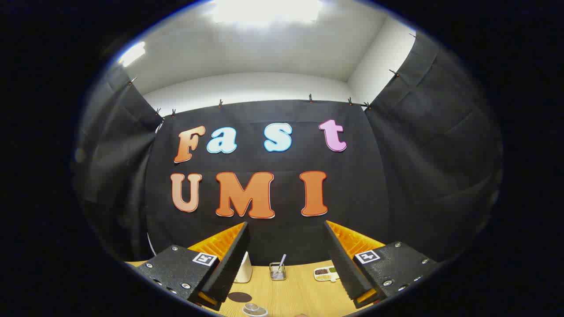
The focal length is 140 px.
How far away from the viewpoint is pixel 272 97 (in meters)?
1.607

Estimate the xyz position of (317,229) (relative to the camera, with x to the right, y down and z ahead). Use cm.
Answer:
(17.9, 42.4, 72.6)

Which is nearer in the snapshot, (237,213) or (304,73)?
(237,213)

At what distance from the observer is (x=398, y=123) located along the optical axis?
831mm

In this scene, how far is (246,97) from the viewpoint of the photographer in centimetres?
157.1

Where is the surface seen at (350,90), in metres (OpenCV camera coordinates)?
(1.044, -1.366, 1.891)

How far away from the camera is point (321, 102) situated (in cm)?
114.1

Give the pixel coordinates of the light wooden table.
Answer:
(295, 293)

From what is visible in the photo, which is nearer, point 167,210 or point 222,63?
point 167,210

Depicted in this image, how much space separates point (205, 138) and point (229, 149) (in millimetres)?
259

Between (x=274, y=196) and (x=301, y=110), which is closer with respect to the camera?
(x=274, y=196)

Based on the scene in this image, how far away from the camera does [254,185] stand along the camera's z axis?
80.1cm

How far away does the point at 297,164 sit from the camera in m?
0.868

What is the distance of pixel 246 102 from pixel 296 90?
3.078 ft

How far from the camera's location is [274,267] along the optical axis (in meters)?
0.567

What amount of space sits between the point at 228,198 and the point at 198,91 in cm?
189.4

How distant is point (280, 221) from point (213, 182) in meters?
0.479

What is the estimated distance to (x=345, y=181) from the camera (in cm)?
83.8
